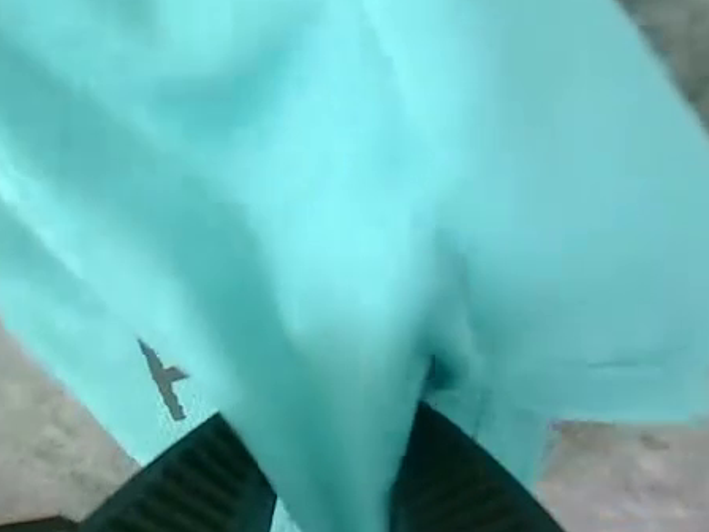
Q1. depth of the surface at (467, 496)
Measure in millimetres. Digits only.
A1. 100

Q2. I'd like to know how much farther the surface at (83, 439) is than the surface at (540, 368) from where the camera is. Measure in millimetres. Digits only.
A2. 57

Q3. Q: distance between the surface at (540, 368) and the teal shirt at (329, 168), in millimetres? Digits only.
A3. 51

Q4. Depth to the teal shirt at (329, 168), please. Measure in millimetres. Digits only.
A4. 114

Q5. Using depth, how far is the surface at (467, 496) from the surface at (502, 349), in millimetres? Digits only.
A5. 32

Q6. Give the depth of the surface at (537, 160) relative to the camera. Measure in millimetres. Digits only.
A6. 107

